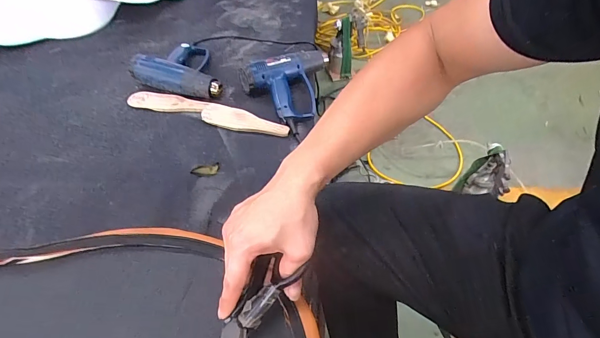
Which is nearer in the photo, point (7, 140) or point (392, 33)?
point (7, 140)

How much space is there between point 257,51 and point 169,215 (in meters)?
0.615

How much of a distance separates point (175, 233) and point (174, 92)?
1.791 feet

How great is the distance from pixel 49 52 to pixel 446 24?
1281 mm

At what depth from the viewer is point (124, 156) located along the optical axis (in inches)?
29.74

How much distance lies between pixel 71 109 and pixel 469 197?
3.119ft

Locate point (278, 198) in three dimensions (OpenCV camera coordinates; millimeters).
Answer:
(-22, 29, 338)

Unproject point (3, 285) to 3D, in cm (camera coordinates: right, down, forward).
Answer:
(-34.1, 13.5, 39.4)

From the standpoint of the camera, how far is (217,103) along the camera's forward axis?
850mm

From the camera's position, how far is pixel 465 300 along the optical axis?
393mm

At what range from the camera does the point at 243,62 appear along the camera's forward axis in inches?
39.86

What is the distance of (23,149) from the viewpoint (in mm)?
786

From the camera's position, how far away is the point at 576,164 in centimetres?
127.7

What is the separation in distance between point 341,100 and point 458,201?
24.3 centimetres

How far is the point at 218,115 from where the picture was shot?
0.812m

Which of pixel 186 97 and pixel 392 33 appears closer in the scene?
pixel 186 97

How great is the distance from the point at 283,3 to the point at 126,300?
47.53 inches

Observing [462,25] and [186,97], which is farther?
[186,97]

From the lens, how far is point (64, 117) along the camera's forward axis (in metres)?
0.864

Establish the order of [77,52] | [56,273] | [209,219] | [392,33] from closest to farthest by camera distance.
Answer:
[56,273] → [209,219] → [77,52] → [392,33]

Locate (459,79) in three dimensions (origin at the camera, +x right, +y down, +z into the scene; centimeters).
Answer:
(17.3, -9.7, 35.9)

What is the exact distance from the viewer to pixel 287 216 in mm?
335

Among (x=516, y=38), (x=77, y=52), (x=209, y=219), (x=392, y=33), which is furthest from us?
(x=392, y=33)
